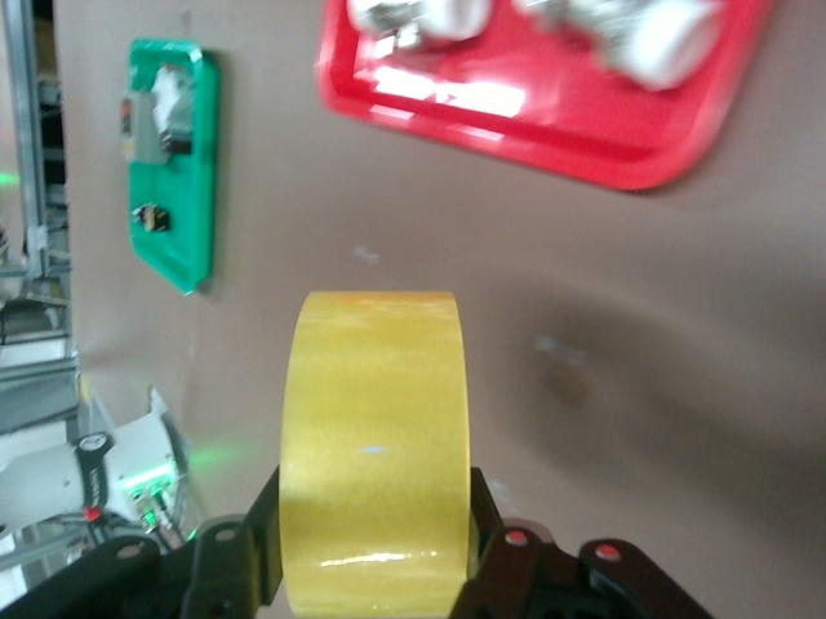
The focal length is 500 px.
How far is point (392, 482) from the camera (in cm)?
14.1
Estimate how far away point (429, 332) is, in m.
0.162
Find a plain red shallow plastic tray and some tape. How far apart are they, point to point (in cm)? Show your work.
Plain red shallow plastic tray: pixel (518, 93), depth ≈ 33.9 cm
Tape: pixel (374, 510), depth ≈ 14.0 cm
Offset across the image ≈ 22.0 cm
Depth offset = 33.9 - 14.0 = 19.9 cm
Straight-line distance = √(offset across the image² + depth offset²) = √(22.0² + 19.9²) = 29.7 cm
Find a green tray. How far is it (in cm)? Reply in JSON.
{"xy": [178, 186], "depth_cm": 74.6}
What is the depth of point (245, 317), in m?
0.659
